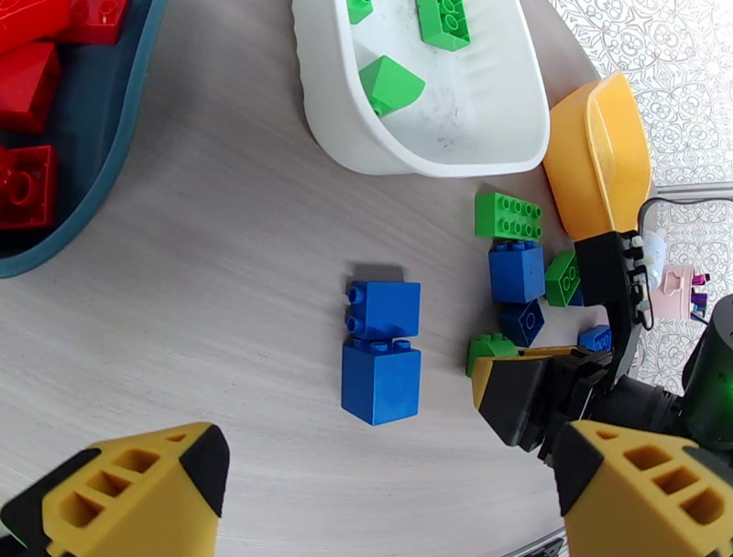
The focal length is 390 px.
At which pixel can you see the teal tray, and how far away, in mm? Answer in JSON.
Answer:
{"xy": [102, 175], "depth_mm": 88}

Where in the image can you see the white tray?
[367,147]

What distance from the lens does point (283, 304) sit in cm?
19.4

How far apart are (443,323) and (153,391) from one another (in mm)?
190

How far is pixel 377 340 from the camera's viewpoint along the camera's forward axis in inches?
8.47

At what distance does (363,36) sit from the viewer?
8.57 inches

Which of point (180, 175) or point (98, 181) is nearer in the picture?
point (98, 181)

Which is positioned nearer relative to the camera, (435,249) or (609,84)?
(435,249)

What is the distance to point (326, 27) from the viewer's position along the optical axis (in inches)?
5.76

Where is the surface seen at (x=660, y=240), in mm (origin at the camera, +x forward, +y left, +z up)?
(374, -347, 37)

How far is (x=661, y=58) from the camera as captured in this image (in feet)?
1.356

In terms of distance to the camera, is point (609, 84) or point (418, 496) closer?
point (418, 496)

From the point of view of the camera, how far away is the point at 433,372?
10.24 inches

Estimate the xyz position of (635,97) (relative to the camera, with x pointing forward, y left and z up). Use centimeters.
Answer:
(52.8, -47.5, 31.9)

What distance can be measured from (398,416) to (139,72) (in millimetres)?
200

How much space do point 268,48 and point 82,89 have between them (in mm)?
107

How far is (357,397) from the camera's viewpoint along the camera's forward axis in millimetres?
202

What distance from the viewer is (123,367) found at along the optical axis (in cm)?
14.2

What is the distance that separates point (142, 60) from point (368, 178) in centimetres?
15.2
